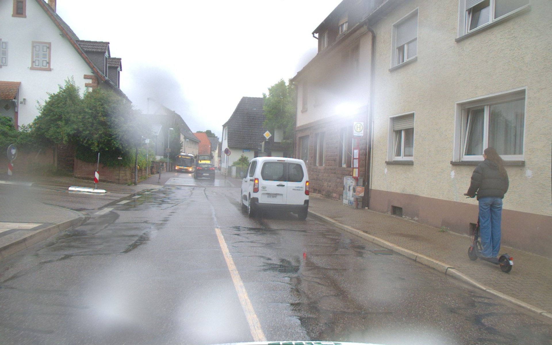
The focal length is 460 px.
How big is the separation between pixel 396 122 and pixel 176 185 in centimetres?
2147

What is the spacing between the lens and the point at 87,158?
27527 mm

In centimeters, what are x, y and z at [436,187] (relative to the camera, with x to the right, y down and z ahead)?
(412, 46, 1223)

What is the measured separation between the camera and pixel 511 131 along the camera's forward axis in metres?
10.2

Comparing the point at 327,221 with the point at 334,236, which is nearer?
the point at 334,236

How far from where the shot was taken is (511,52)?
9.51m

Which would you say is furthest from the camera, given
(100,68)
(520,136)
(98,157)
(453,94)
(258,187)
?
(100,68)

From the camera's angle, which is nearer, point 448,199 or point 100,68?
point 448,199

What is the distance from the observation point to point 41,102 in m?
28.2

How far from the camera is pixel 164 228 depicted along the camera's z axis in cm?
1088

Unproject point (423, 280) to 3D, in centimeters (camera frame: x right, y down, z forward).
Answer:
(389, 289, 1267)

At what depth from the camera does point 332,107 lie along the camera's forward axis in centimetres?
2172

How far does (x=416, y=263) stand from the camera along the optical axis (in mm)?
8224

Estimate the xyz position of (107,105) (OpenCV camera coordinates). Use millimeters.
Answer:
(-10055, -3594, 27058)

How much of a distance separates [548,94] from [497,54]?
1.84 meters

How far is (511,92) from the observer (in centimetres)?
951

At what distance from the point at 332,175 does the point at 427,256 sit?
1323 centimetres

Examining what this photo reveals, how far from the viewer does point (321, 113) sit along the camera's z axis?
23.3 meters

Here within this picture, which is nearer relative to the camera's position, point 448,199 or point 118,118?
point 448,199

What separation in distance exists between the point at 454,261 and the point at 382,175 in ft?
26.6

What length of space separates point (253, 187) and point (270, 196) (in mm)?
643

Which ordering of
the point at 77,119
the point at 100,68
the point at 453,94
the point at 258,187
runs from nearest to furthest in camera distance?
1. the point at 453,94
2. the point at 258,187
3. the point at 77,119
4. the point at 100,68

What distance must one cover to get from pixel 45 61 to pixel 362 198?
2184 centimetres
